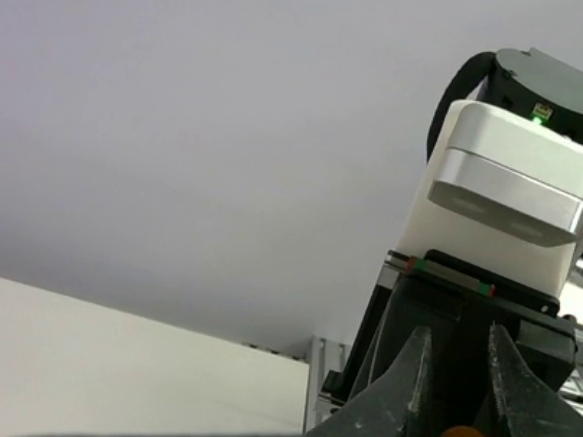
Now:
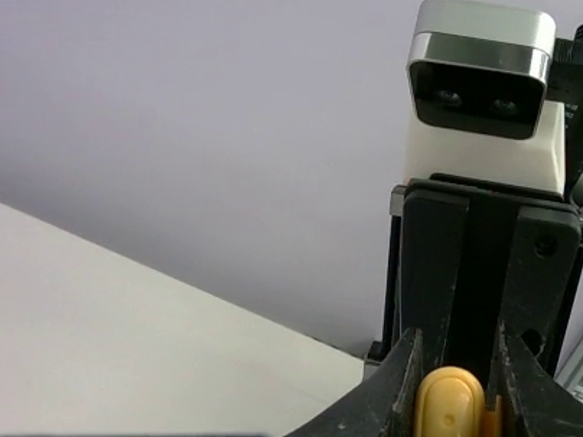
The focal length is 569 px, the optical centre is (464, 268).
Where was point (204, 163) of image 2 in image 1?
[100, 171]
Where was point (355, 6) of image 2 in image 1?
out of view
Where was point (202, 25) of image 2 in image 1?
[75, 14]
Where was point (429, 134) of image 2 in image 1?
moved
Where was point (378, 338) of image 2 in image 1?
[317, 335]
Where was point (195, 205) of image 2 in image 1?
[96, 217]
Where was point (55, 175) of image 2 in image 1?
out of view
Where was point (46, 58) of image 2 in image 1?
out of view
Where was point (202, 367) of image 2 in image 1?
[129, 400]
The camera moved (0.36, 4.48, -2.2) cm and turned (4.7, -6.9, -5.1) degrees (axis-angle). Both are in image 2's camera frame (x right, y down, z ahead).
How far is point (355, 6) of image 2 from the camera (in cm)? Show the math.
In image 1: out of view, so can't triangulate
Estimated depth ≈ 70.1 cm
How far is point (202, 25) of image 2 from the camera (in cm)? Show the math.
In image 1: (75, 14)
Lens distortion: too large to triangulate
Estimated depth ≈ 69.6 cm
